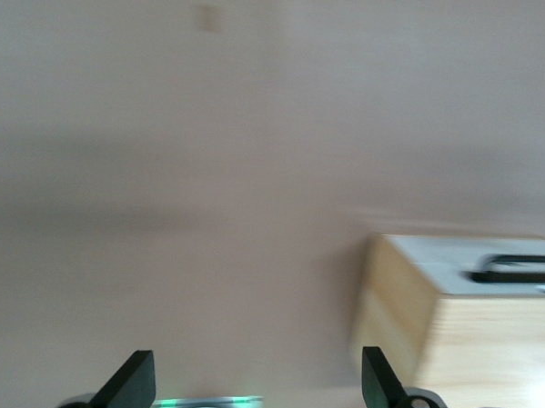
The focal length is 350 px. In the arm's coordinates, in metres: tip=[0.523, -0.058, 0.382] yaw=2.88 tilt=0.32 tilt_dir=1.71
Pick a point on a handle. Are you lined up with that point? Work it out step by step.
Handle: pixel (527, 277)
Where the gripper would land: (240, 169)
Offset right in the image ≈ 0.357 m
Offset up in the image ≈ -0.124 m
Image right, in the arm's axes = (cos(yaw), sin(yaw)) = (cos(2.88), sin(2.88)) = (-0.966, 0.259)
Image up, in the arm's axes = (-sin(yaw), cos(yaw)) = (-0.259, -0.966)
Move = offset right × image right + offset up × image up = 0.357 × (-0.966, 0.259) + (-0.124) × (-0.259, -0.966) = (-0.313, 0.212) m
New position = tip + move = (0.523, -0.058) + (-0.313, 0.212) = (0.210, 0.154) m
Distance to move = √((-0.313)² + 0.212²) = 0.378 m
Lined up (within 0.02 m)? 0.378 ≥ 0.02, so no
